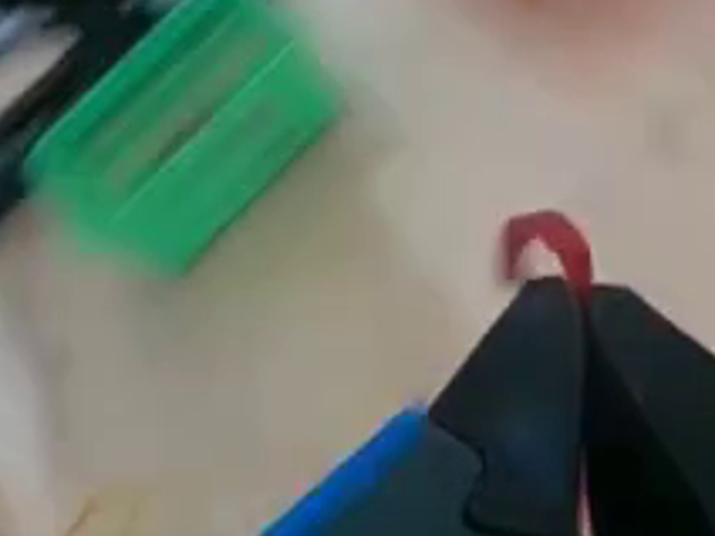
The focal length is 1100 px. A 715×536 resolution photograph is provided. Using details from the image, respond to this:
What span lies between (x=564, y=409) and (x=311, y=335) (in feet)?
1.392

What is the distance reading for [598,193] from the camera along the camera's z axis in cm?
44.2

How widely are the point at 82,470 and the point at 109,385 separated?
0.141ft

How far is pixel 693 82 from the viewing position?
441 mm

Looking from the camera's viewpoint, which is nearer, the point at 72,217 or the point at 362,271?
the point at 362,271

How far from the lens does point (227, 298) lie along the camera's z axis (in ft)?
1.794

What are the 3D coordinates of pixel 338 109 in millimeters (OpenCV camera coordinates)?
(-8, -82, 561)

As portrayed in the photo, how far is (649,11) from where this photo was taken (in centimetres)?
47.6

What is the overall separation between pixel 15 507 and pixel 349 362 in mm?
192

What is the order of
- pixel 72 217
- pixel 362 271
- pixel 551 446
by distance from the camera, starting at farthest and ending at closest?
pixel 72 217
pixel 362 271
pixel 551 446

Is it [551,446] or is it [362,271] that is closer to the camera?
[551,446]

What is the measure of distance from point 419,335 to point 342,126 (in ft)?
0.480

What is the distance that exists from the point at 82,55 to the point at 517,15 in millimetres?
288

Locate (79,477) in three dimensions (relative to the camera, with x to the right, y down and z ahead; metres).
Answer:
(-0.128, 0.096, 0.545)

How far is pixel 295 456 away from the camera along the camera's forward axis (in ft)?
1.540

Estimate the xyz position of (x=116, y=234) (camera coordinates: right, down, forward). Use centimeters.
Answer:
(-11.3, -1.8, 53.9)

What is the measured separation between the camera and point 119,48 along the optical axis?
26.52 inches

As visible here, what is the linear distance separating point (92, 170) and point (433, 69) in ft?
0.665

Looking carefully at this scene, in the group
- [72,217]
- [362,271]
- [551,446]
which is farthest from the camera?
[72,217]

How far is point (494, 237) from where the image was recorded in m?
0.464

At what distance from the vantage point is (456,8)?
1.835 feet

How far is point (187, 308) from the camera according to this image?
1.836ft
